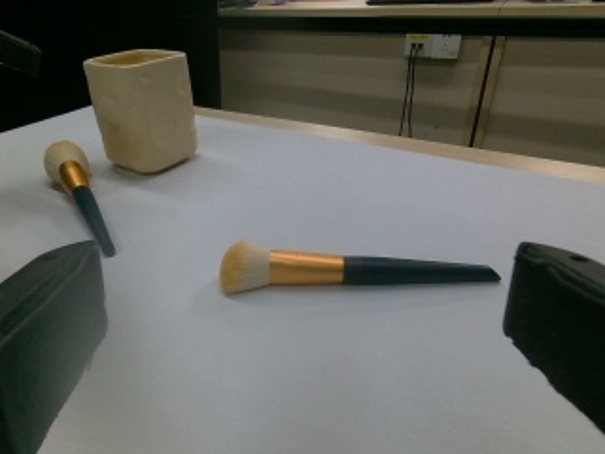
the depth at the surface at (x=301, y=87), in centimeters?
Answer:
Roughly 162.7 centimeters.
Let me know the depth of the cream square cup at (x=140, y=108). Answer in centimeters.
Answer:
About 36.9 centimeters from the camera.
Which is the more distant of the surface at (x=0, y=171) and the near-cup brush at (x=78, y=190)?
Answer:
the surface at (x=0, y=171)
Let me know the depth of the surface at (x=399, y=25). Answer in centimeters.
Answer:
Looks like 106.5 centimeters.
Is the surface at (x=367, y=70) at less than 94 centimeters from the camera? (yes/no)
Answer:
No.
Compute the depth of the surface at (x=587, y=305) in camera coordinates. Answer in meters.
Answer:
It's about 0.075 meters away.
